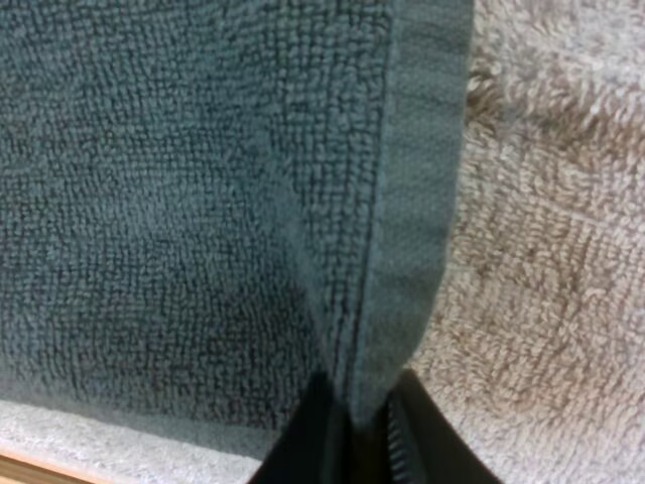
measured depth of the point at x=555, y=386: 14.1 cm
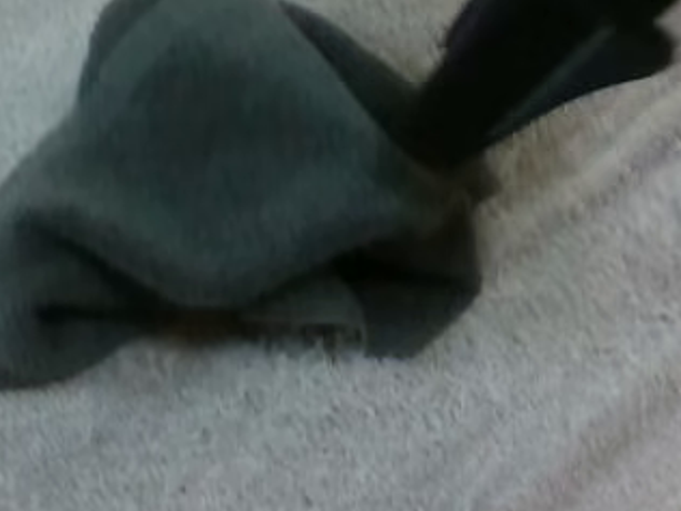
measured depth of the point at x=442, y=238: 39.3 cm
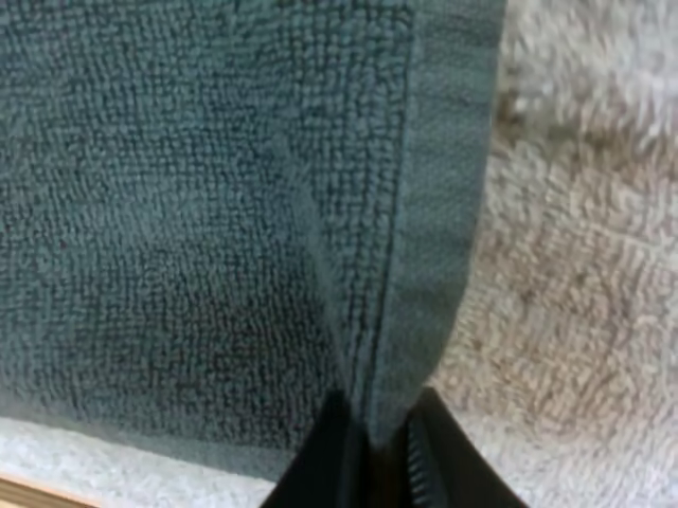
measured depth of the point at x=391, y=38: 12.4 cm
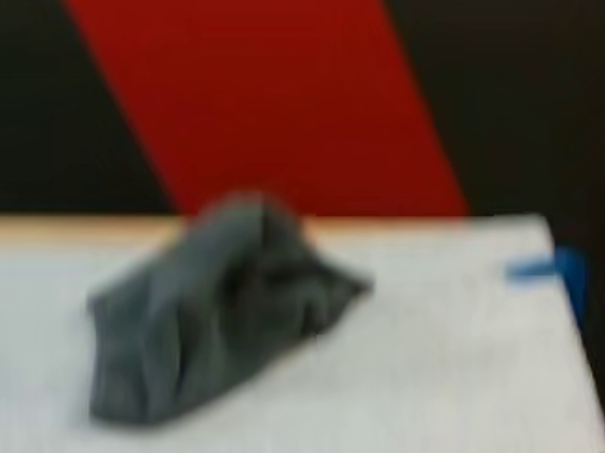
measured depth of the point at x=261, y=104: 97.5 cm
